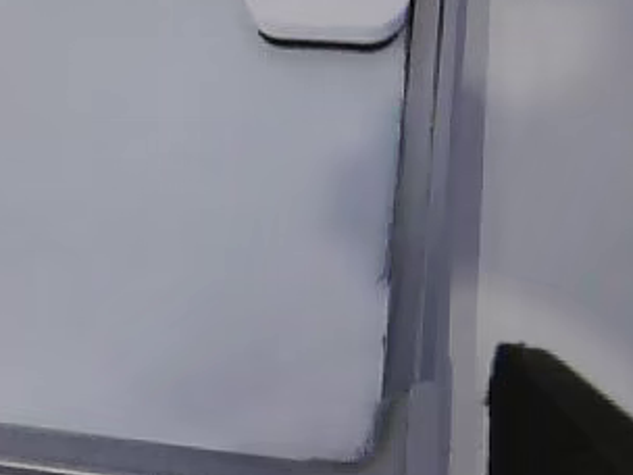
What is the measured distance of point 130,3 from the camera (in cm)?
39.6

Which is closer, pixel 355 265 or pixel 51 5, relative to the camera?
pixel 355 265

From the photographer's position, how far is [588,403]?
106 millimetres

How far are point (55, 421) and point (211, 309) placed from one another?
0.06 meters

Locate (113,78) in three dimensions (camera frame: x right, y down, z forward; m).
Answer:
(-0.077, -0.061, 0.382)

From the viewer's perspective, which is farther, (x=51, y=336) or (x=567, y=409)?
(x=51, y=336)

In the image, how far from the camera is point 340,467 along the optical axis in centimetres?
31.2

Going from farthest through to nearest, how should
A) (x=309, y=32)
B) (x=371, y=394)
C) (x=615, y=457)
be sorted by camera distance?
(x=309, y=32) > (x=371, y=394) > (x=615, y=457)

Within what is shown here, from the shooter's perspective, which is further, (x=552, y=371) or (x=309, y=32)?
(x=309, y=32)

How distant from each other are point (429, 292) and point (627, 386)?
67 mm

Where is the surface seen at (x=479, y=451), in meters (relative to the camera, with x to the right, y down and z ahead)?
(0.051, 0.067, 0.328)

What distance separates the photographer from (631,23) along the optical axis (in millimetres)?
391

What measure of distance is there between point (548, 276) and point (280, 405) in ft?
0.33

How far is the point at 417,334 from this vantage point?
33.1cm

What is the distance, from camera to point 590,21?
0.39 metres

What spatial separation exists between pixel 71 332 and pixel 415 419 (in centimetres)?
11.7

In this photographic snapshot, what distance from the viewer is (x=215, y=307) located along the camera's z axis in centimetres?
34.1

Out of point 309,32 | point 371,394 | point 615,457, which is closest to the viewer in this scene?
point 615,457

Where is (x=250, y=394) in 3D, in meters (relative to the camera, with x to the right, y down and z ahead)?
(-0.021, 0.050, 0.327)

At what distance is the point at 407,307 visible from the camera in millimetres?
336

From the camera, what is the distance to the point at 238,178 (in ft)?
1.18

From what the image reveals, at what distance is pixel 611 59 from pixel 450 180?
78 mm

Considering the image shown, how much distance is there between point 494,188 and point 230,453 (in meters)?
0.13
